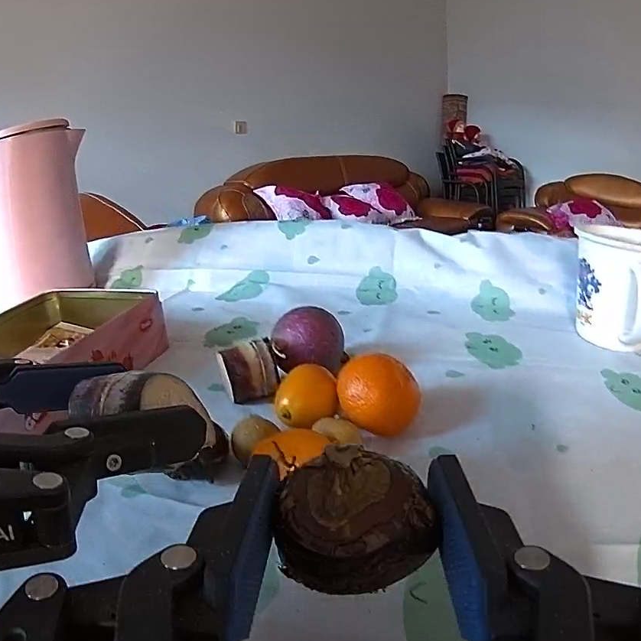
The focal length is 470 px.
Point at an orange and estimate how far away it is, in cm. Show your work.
Location: (376, 391)
Endpoints: (339, 373), (417, 412)
Size in pixels = √((417 − 339)² + (412 − 373)²) = 87 px
Physical size ≈ 4.7 cm
Depth = focal length × physical size / size in pixels = 470 × 4.7 / 87 = 25.4 cm
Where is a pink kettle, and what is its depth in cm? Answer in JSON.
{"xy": [37, 252], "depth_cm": 44.9}
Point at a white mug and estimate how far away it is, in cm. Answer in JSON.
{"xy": [623, 263], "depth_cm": 32.9}
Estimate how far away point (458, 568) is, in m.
0.08
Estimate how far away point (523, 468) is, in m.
0.23
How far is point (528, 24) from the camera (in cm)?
349.3
